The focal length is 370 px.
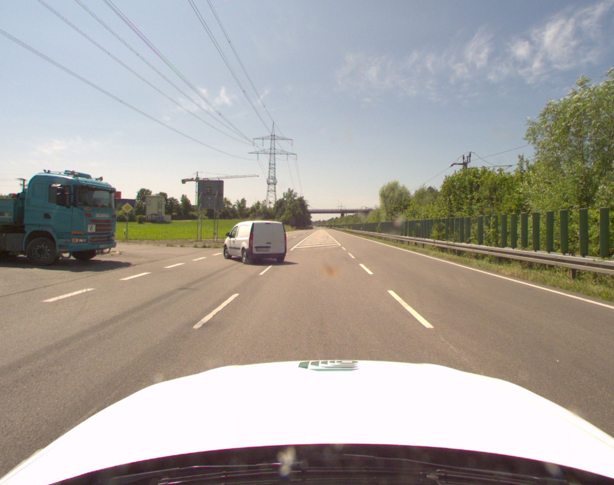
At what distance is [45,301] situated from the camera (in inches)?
316

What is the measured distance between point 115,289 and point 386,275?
729cm

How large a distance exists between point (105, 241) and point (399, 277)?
11.6 meters

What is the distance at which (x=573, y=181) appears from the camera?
1250cm

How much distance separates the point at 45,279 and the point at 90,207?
12.7ft

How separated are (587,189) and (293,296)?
37.0 ft

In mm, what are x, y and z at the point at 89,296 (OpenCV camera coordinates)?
(-4851, 1163, 8521)

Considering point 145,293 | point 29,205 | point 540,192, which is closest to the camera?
point 145,293

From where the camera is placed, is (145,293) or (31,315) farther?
(145,293)

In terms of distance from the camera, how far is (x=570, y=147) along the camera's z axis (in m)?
15.2

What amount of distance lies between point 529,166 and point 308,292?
41.9ft

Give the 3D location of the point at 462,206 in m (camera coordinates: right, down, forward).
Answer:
(9.80, -2.25, 22.41)

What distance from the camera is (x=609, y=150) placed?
11599mm

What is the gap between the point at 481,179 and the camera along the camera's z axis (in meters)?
21.0

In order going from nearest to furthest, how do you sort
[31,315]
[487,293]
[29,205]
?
[31,315]
[487,293]
[29,205]

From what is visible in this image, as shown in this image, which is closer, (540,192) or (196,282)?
(196,282)

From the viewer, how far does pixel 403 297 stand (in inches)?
306

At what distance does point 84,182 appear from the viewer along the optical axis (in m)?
14.1

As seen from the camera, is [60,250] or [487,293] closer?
[487,293]

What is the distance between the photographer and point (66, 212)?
13.6 m

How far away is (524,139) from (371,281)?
9.82 meters

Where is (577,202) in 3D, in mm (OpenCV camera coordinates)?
(9444, -1369, 12204)

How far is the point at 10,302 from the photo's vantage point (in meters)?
7.88
